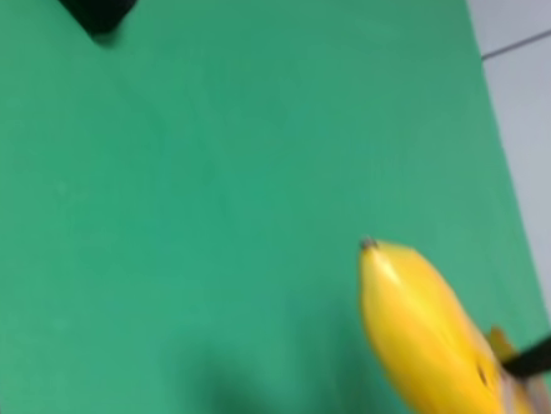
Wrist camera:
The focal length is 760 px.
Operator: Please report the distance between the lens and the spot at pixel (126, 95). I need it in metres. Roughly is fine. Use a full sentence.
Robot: The spot at pixel (126, 95) appears at a camera distance of 0.35 metres.
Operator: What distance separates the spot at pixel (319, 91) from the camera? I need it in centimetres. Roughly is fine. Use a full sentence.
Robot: The camera is separated from the spot at pixel (319, 91) by 50 centimetres.
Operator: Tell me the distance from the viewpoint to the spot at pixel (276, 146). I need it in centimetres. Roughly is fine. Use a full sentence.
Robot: Looking through the camera, the spot at pixel (276, 146) is about 44 centimetres away.
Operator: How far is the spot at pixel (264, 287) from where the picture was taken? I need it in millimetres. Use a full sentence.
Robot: The spot at pixel (264, 287) is at a depth of 398 millimetres.
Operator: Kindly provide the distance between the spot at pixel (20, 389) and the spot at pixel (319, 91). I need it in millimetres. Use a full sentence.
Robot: The direct distance between the spot at pixel (20, 389) and the spot at pixel (319, 91) works out to 294 millimetres.
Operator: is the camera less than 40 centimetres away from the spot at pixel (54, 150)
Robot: yes
